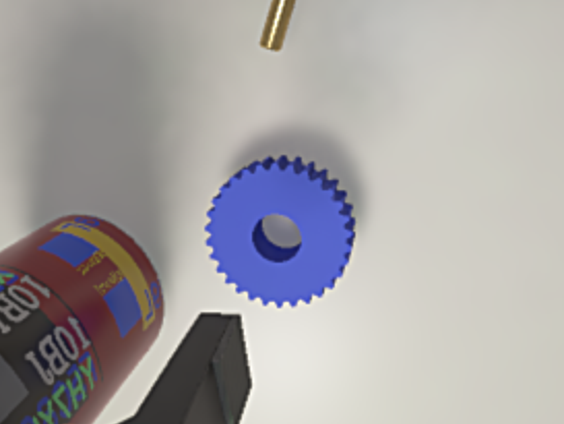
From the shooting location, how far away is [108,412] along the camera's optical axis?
26.5 centimetres

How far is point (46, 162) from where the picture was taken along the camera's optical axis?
0.236 metres

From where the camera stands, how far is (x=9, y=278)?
0.567ft

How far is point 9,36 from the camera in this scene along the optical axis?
0.225 meters

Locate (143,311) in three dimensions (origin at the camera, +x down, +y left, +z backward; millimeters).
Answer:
(36, 51, -217)

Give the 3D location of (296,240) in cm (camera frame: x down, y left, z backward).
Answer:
(1.1, -0.5, -22.4)

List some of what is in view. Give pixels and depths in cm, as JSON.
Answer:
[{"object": "gear", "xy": [269, 259], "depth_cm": 21.1}]

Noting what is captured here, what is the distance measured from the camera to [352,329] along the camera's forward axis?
9.03 inches

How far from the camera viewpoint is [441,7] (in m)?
0.191

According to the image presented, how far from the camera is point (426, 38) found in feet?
0.640

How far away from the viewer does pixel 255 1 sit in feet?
0.666
